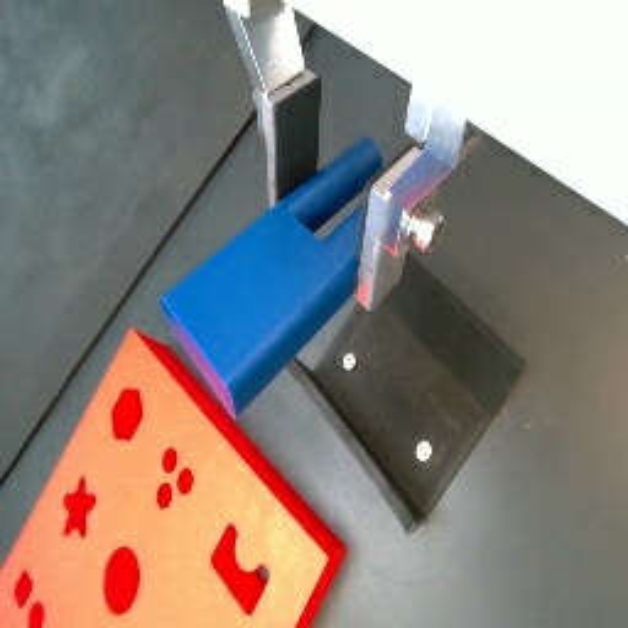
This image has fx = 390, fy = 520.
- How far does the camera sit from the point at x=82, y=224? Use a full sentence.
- The z-distance from the camera to the point at x=82, y=224 is 39.3 centimeters.
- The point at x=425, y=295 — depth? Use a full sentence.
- Seen from the camera, the point at x=425, y=295 lies at a depth of 28.0 centimeters.
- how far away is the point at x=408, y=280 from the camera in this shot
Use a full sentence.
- From where the picture was taken, the point at x=408, y=280 is about 28.8 centimeters away.
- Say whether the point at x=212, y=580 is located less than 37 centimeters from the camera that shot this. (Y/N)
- Y
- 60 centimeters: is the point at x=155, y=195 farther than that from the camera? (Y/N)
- N
